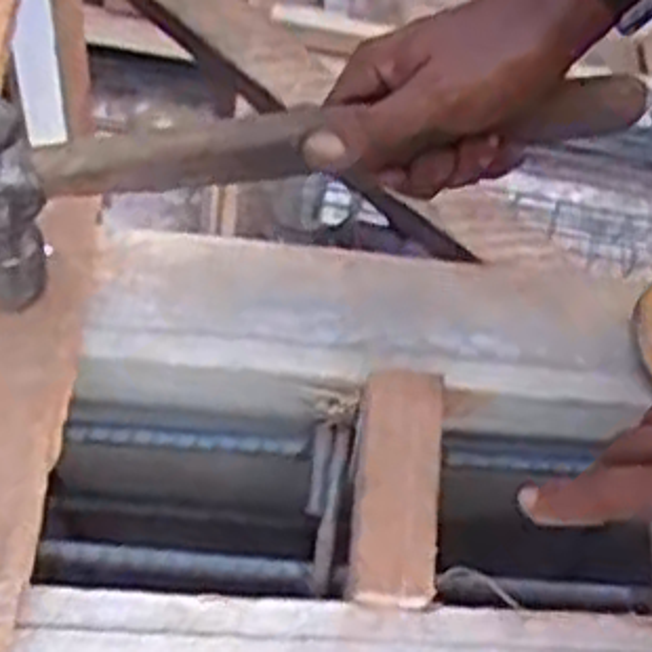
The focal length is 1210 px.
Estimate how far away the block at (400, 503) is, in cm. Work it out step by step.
Edges: (405, 369), (389, 608)
Actual size ≈ 10.3 cm
Apparent size = √((405 − 389)² + (608 − 369)²) = 240 px
Depth = focal length × actual size ÷ apparent size = 1210 × 10.3 ÷ 240 = 51.9 cm
